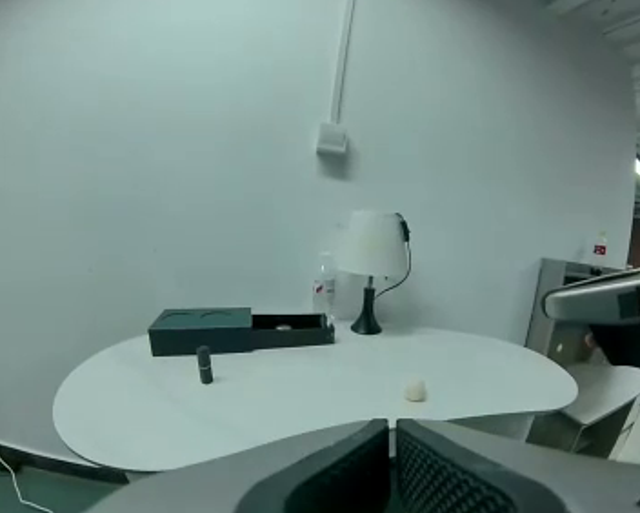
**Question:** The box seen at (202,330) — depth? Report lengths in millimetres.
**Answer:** ~633 mm.

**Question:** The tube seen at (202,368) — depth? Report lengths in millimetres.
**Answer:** ~513 mm.

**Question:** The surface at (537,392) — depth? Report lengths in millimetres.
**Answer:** ~428 mm.

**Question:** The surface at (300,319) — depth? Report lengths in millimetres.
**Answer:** ~823 mm.

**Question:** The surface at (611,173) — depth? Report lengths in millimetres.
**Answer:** ~1019 mm.

